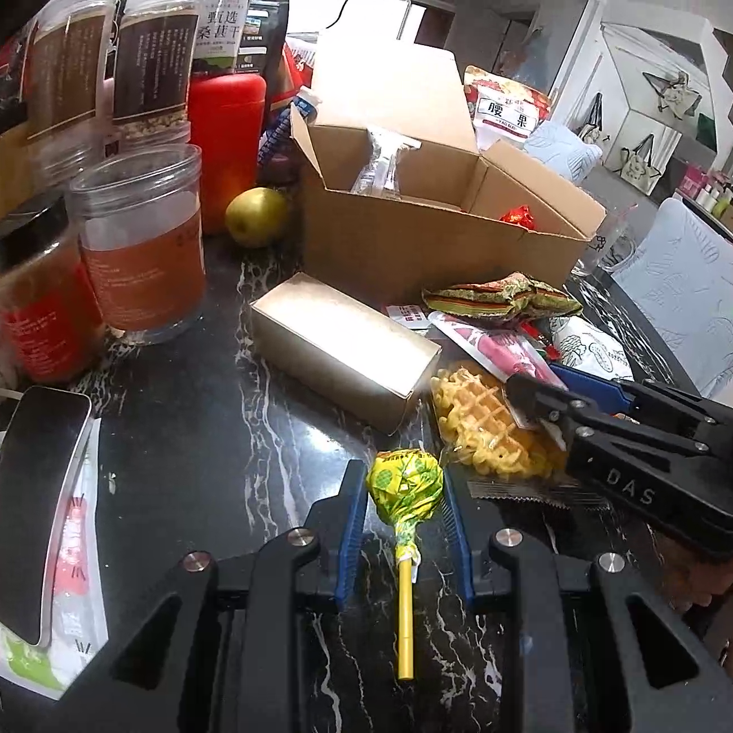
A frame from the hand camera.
Check which of the yellow stick at pixel <403, 573> and the cardboard box at pixel <356, 357> is farther from the camera.
(A) the yellow stick
(B) the cardboard box
B
Planning a pinch grasp on the cardboard box at pixel <356, 357>: how wide is it?
(A) 0.031 m
(B) 0.055 m
B
How far from the cardboard box at pixel <356, 357> is the yellow stick at pixel <403, 573>?
(A) 0.105 m
(B) 0.073 m
A
